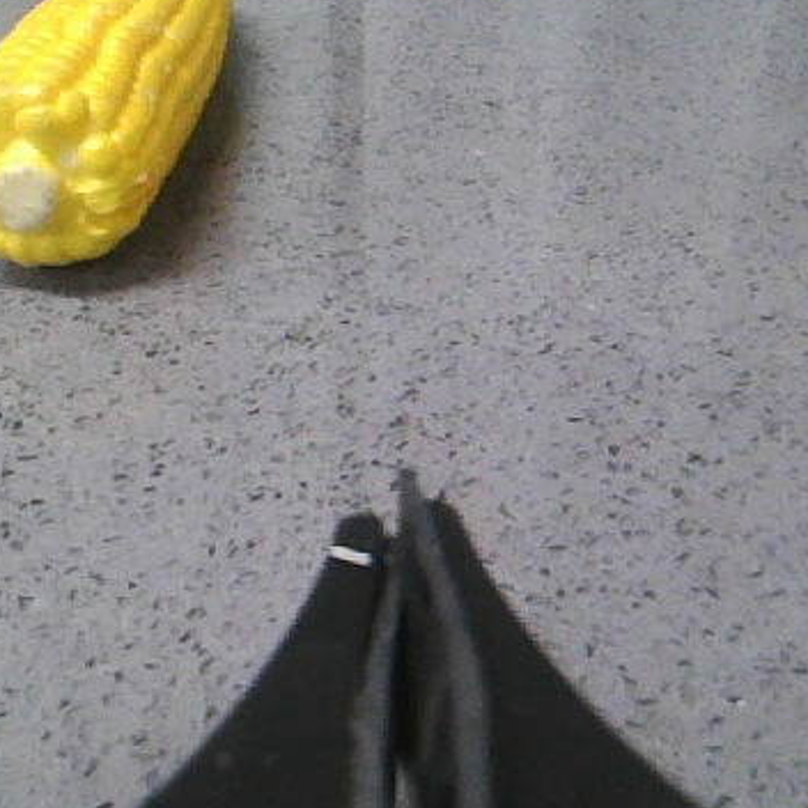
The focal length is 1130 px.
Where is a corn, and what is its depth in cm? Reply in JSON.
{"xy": [88, 97], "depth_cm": 24.2}
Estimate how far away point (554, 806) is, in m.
0.066
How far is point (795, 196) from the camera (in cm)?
29.8
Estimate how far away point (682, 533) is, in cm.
19.6
